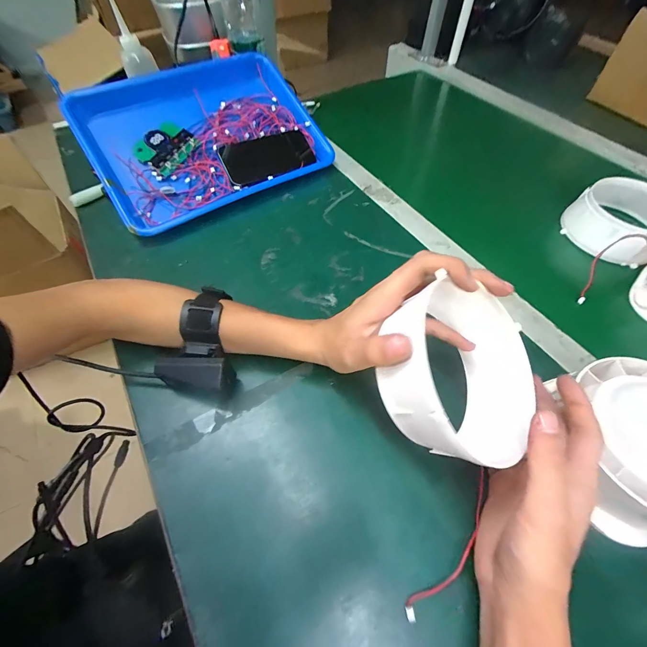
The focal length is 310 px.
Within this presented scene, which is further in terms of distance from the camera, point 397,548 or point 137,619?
point 137,619

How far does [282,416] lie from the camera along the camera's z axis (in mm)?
297

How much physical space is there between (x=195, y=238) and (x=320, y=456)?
0.332 metres

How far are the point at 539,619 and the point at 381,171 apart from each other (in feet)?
3.857

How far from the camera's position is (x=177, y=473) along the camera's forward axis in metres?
0.271

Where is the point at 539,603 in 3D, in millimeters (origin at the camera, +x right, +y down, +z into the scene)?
(122, 158, 177)

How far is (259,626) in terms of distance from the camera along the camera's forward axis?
0.221 meters

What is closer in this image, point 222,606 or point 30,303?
point 222,606

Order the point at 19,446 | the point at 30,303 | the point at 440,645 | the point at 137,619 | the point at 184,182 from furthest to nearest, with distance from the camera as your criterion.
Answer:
the point at 19,446
the point at 184,182
the point at 137,619
the point at 30,303
the point at 440,645

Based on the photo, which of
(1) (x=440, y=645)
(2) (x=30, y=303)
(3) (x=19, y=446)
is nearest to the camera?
(1) (x=440, y=645)

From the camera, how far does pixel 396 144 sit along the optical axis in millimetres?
1019

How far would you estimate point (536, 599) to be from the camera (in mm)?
177

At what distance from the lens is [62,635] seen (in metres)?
0.282

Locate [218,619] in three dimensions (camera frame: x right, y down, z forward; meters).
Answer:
(-0.074, 0.211, 0.222)

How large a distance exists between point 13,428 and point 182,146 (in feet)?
3.538

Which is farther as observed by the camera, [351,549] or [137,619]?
[137,619]

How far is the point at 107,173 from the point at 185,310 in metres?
0.296

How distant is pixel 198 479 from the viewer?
269mm

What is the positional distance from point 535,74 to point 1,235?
1.394 meters

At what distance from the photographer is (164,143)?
0.463m

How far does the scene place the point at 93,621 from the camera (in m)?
0.293

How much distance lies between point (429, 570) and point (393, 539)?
3.1cm

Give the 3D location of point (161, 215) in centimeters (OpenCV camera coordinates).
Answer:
(-23.4, -15.6, 45.0)
